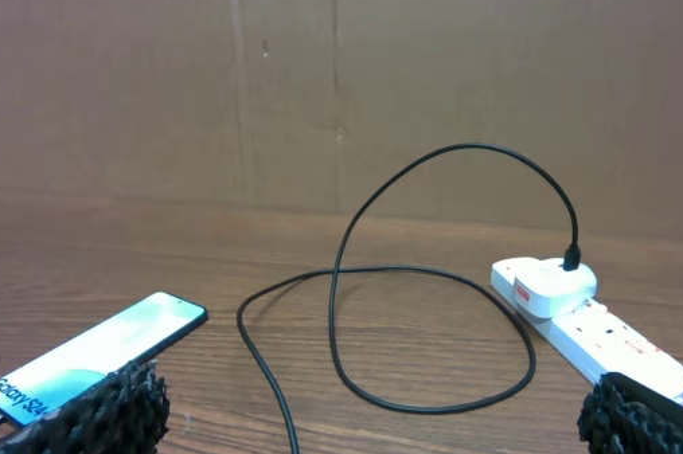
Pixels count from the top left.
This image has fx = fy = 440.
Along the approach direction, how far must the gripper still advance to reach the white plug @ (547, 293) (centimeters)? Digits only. 24.5
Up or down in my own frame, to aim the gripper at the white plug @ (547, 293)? down
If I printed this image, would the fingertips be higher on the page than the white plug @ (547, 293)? no
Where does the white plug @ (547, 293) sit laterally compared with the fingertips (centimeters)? right by 13.8
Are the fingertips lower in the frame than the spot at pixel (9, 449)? no
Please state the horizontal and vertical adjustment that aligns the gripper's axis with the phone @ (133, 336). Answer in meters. left by 0.223 / down by 0.171
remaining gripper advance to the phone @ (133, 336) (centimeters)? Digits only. 23.7
